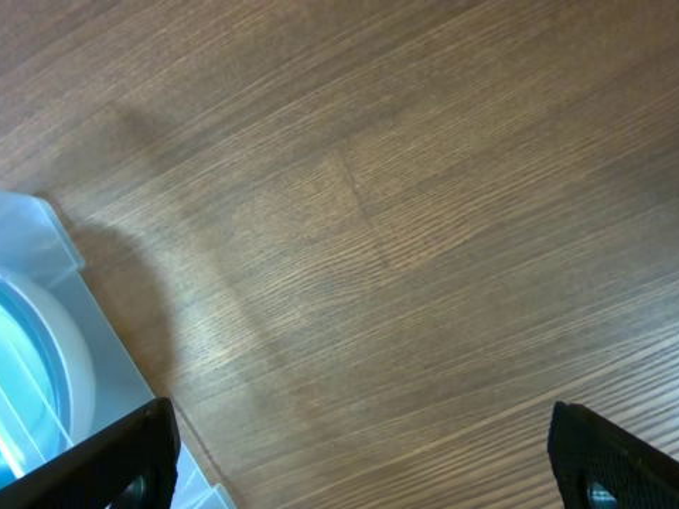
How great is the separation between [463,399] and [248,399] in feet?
0.53

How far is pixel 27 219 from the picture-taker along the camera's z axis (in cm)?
35.7

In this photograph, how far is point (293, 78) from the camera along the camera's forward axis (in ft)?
1.09

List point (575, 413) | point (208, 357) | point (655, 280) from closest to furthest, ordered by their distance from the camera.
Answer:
point (575, 413) → point (655, 280) → point (208, 357)

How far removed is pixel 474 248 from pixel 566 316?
78 millimetres

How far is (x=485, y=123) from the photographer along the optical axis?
306 mm

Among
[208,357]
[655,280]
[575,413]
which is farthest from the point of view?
[208,357]

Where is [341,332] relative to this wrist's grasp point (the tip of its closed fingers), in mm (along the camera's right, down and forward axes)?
(-5, 23, 243)

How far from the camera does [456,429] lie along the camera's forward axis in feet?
1.06

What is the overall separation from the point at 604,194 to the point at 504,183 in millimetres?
66

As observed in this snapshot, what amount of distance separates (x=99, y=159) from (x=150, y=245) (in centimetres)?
7.9

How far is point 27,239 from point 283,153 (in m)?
0.20

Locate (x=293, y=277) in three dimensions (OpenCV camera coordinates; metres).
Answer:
(-0.033, 0.017, 0.343)

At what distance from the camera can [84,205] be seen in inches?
14.82

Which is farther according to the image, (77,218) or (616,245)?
(77,218)

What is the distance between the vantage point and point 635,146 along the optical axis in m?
0.29

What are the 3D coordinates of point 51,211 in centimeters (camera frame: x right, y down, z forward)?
(-22.6, -3.4, 37.9)

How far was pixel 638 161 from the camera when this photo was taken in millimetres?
286

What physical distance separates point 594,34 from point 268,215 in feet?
0.84

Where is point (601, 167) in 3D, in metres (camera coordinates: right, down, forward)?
(0.175, -0.058, 0.291)

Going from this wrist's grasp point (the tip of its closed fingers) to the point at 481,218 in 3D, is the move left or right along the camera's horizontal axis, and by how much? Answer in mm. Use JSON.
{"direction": "right", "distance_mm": 91}

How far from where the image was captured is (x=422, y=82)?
313 millimetres

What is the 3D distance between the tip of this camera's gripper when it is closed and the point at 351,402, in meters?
0.26

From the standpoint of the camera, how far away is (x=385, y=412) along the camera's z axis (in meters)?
0.33

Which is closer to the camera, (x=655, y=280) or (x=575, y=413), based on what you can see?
(x=575, y=413)

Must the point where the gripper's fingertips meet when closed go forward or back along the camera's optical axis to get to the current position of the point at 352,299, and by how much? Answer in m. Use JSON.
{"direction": "forward", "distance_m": 0.239}

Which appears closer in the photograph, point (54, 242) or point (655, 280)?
point (655, 280)
